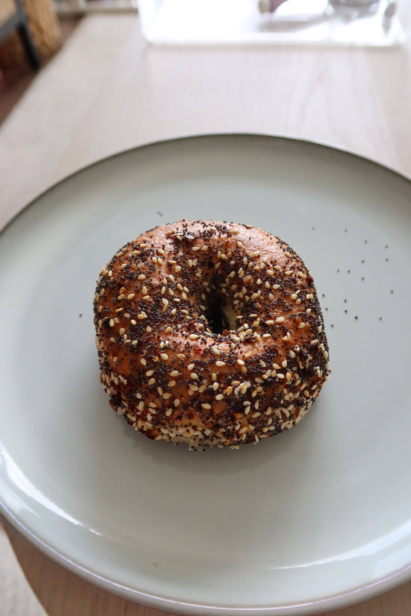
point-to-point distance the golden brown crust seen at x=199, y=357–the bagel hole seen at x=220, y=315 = 0.05 m
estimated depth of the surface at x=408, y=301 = 0.33 m
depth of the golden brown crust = 0.28 m
